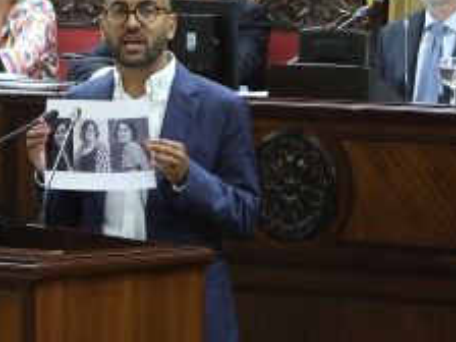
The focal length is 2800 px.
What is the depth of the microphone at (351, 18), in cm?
951.0
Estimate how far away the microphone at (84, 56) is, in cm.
916.2
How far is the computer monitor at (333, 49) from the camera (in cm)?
865.4
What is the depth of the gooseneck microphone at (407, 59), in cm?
943.7
